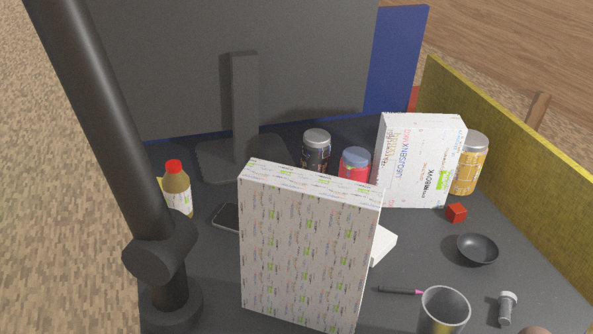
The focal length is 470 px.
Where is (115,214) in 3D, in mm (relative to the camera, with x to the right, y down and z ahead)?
(-759, 199, 1963)

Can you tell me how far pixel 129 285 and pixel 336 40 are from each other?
117.7cm

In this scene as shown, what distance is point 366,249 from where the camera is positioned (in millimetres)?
632

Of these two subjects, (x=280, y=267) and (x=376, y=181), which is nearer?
(x=280, y=267)

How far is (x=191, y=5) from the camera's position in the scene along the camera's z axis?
2.901 feet

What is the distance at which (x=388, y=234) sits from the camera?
920mm

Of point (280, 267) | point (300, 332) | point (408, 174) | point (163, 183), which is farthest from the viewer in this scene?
point (408, 174)

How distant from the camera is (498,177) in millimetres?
1098

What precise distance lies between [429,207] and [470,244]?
0.124 meters

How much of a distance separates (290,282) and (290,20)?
1.765 ft

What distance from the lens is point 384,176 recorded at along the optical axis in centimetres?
97.2

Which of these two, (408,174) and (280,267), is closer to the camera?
(280,267)

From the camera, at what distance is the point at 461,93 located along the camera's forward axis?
118.3 cm

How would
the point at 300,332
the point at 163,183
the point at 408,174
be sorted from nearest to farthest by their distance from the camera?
the point at 300,332
the point at 163,183
the point at 408,174

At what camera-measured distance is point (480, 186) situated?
116.5 cm

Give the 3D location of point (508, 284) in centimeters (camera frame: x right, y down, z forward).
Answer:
(39.4, 21.8, 86.9)

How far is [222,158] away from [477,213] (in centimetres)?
59.4

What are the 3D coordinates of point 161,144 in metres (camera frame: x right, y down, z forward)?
(-0.338, -0.057, 1.174)

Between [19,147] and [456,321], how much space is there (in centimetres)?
228.5

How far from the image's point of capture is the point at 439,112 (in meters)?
1.286

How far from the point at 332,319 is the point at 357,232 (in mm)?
198

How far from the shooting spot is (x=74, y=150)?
230.4 centimetres

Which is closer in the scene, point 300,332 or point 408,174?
point 300,332
